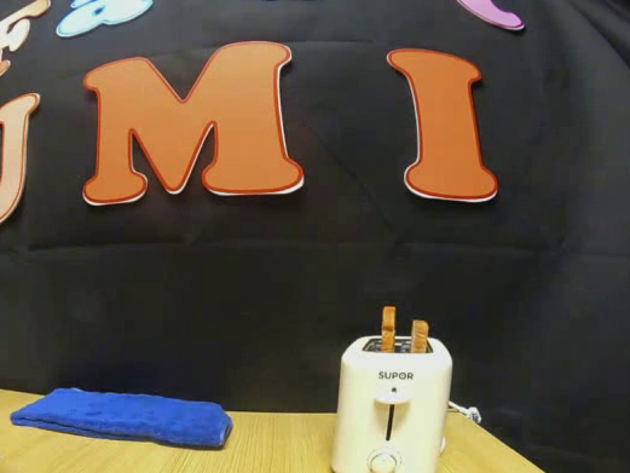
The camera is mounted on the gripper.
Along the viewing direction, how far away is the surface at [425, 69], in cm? 53.6 cm.
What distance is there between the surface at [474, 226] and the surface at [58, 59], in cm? 80.5 cm.
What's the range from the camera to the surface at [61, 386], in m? 0.545 m.
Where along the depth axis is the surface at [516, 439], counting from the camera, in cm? 51.7 cm.
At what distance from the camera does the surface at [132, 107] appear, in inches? 22.3 in.
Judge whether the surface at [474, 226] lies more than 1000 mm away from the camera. No.
